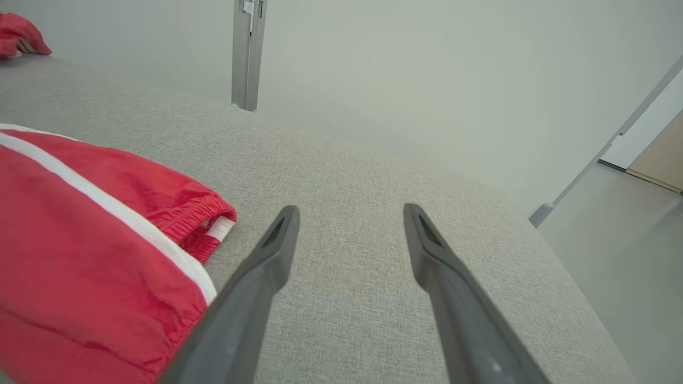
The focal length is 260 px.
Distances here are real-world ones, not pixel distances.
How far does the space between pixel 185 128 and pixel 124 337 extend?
0.268 m

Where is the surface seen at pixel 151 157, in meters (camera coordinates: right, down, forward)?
(-0.194, -0.035, 0.265)

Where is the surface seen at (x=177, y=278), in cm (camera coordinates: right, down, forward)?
(-8.7, 4.7, 13.9)

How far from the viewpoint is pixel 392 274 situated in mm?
240

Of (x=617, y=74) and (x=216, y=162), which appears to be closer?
(x=216, y=162)

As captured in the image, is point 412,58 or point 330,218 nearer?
point 330,218

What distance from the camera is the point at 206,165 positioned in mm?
280

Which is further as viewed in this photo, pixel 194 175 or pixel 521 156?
pixel 521 156

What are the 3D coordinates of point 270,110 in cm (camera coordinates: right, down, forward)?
(-19.9, -23.0, 74.2)

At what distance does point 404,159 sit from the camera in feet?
1.512

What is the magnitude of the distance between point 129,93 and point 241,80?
1.242 feet

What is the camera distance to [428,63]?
2.095ft

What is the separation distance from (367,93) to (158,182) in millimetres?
578

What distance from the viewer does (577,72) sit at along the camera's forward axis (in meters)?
0.614

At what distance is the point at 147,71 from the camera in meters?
0.712

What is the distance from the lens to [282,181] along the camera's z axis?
29.6 cm

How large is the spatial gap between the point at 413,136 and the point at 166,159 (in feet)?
2.064

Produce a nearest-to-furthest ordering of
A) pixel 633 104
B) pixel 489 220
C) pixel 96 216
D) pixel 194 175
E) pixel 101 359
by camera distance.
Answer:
pixel 101 359 → pixel 96 216 → pixel 194 175 → pixel 489 220 → pixel 633 104

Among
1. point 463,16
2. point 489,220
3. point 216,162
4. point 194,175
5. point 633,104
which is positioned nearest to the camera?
point 194,175

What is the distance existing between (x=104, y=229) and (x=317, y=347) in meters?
0.149

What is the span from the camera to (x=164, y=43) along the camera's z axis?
66.6 centimetres

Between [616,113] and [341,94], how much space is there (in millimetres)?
730

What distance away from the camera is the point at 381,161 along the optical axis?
42.2cm
